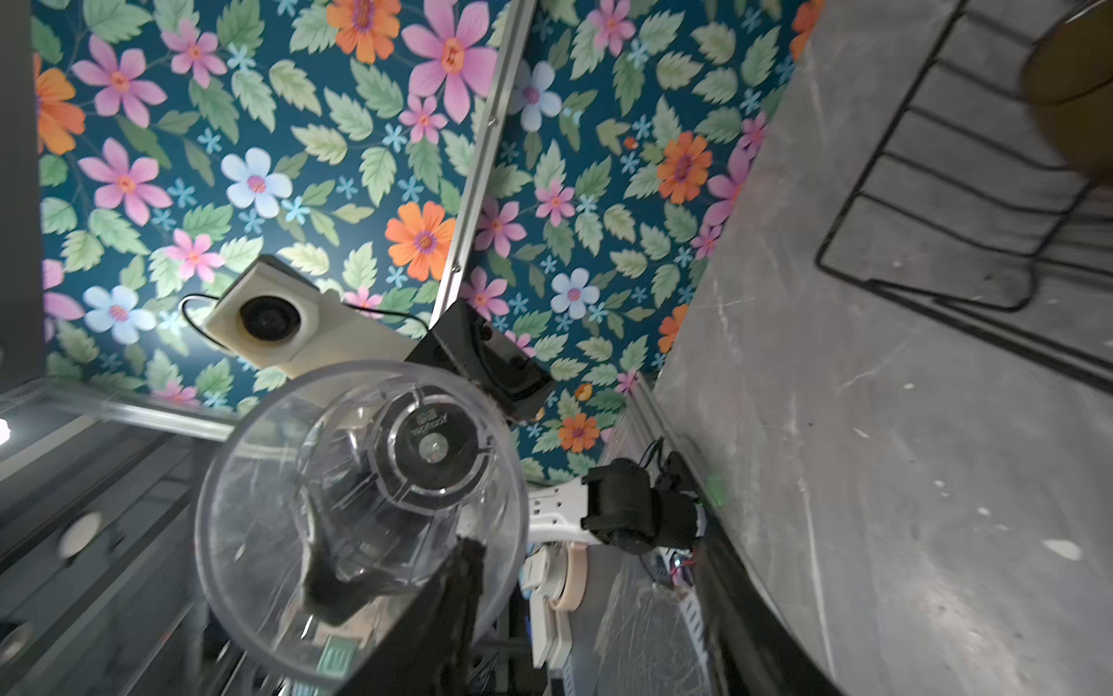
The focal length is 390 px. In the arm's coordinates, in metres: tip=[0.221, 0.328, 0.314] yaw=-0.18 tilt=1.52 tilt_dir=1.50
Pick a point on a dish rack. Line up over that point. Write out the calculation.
Dish rack: pixel (971, 230)
Spot straight below the gripper: right of the picture
Error right in the picture ≈ 0.112 m (measured parallel to the ground, though from here the point appears left of the landing spot)
Error up in the picture ≈ 0.237 m
Picture right, in the arm's axes = (cos(yaw), sin(yaw)) = (cos(-0.18), sin(-0.18)) = (0.984, -0.179)
Picture up, in the arm's axes = (-sin(yaw), cos(yaw)) = (0.179, 0.984)
Move = error right × picture right + error up × picture up = 0.112 × (0.984, -0.179) + 0.237 × (0.179, 0.984) = (0.153, 0.213) m
New position = tip + move = (0.221, 0.328) + (0.153, 0.213) = (0.374, 0.541) m
Length of the move = √(0.153² + 0.213²) = 0.262 m
Lined up before the move (within 0.02 m)? 0.262 ≥ 0.02, so no
